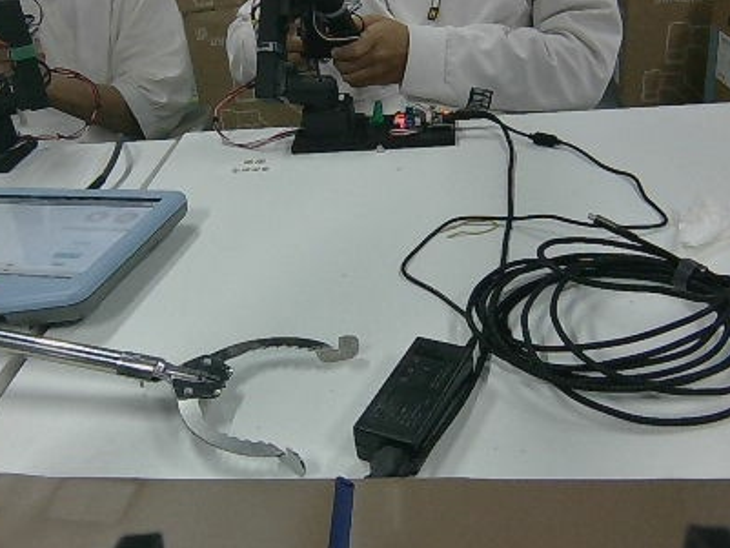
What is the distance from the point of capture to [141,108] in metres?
1.353

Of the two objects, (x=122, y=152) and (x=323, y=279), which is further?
(x=122, y=152)

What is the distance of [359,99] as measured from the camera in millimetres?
1152

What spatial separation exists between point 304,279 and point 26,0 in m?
0.806

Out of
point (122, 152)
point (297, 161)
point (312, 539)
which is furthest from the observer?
point (122, 152)

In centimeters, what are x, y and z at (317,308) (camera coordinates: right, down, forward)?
(-4.1, 3.0, 72.9)

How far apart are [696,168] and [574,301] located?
0.285 m

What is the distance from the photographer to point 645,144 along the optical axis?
94.2 centimetres

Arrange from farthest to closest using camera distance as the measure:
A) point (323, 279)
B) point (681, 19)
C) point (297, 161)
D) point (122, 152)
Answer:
1. point (681, 19)
2. point (122, 152)
3. point (297, 161)
4. point (323, 279)

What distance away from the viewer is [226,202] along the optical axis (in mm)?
918

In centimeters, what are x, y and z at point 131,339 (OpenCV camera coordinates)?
(-19.6, 5.5, 71.5)

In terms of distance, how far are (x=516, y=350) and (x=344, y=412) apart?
137mm

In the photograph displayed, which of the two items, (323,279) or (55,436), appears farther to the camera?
(323,279)

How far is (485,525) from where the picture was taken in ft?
1.375

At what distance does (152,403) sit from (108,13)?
34.70 inches

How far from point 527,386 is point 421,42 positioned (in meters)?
0.676

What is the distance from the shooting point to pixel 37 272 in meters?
0.761

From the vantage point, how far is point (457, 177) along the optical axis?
91.7 centimetres

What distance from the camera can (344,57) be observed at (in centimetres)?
112.6

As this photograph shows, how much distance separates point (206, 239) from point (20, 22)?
399 millimetres

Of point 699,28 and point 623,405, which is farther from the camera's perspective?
point 699,28

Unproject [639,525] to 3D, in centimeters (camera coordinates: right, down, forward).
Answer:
(13.1, 12.0, 41.1)

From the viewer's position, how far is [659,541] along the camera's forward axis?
40.2 cm
